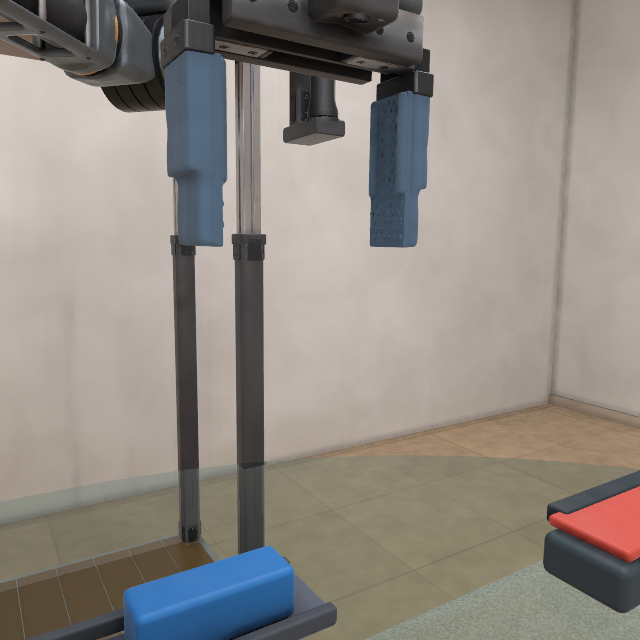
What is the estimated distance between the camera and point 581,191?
10.658 feet

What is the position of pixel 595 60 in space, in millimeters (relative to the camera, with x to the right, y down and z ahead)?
(1531, -1442, 3128)

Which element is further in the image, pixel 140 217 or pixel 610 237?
pixel 610 237

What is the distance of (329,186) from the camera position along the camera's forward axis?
2486 millimetres

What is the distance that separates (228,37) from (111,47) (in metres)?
0.500

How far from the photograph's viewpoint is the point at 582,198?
3.246 meters

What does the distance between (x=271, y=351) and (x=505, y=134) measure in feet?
5.778

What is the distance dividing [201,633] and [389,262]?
249.1 cm

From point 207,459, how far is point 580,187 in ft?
8.387

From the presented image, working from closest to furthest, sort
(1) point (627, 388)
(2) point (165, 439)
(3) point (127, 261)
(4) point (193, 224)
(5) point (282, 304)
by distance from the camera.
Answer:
(4) point (193, 224) < (3) point (127, 261) < (2) point (165, 439) < (5) point (282, 304) < (1) point (627, 388)

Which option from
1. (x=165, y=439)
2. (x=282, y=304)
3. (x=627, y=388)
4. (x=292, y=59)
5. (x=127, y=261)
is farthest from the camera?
(x=627, y=388)

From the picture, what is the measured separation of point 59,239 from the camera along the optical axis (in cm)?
193.9

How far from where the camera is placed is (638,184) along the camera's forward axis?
2.972m

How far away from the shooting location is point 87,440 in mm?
2068

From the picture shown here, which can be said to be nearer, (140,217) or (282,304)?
(140,217)

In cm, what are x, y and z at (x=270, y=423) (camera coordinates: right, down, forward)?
(-21.7, 45.4, 246.9)

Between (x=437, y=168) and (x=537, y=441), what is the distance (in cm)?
145.4

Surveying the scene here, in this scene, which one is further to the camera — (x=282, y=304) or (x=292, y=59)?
(x=282, y=304)

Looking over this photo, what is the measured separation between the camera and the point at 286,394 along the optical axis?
98.23 inches

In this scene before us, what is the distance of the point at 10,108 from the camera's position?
181.8 cm

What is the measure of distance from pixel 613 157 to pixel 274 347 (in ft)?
7.089

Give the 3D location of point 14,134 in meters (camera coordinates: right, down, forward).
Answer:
(-0.994, -0.604, 1.832)

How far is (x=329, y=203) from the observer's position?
249.6 centimetres
